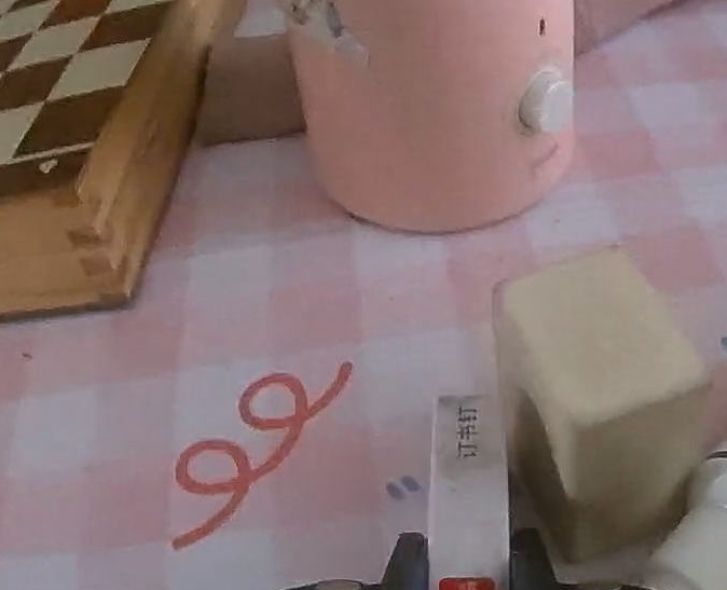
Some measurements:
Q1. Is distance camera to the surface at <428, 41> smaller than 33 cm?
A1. yes

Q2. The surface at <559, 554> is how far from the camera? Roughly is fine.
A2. 16 cm

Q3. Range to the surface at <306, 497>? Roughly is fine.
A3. 19 cm

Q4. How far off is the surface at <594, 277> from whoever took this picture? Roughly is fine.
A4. 16 cm

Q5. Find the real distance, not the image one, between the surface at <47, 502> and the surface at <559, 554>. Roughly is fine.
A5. 13 cm

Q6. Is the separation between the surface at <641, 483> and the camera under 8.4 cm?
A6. no

